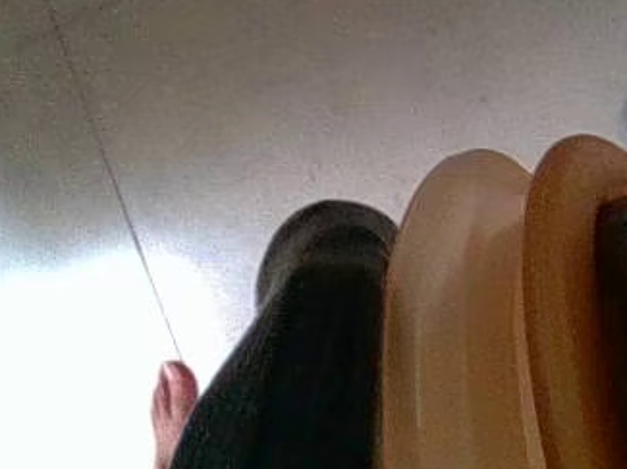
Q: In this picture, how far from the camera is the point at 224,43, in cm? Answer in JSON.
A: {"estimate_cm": 71.3}
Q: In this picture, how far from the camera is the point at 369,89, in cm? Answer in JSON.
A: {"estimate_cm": 66.1}
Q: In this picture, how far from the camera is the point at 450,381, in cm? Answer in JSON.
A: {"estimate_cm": 7.3}
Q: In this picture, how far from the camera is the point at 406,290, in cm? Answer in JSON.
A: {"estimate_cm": 8.1}
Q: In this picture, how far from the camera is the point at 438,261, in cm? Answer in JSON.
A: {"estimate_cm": 8.3}
